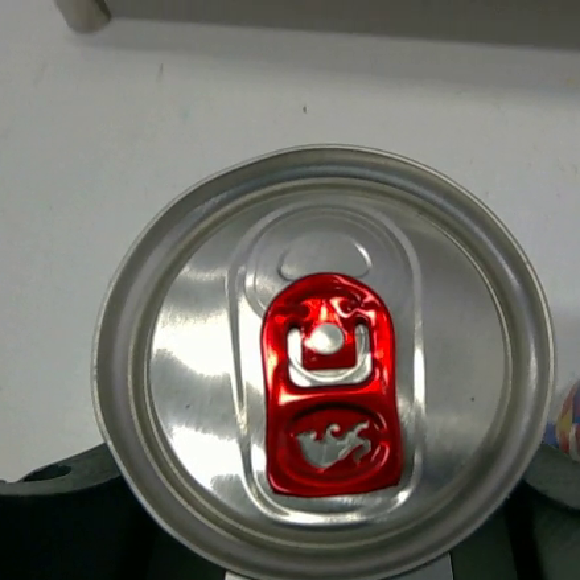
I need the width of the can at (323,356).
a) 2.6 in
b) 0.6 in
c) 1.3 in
a
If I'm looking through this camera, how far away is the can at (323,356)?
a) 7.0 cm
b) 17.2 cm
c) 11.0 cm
a
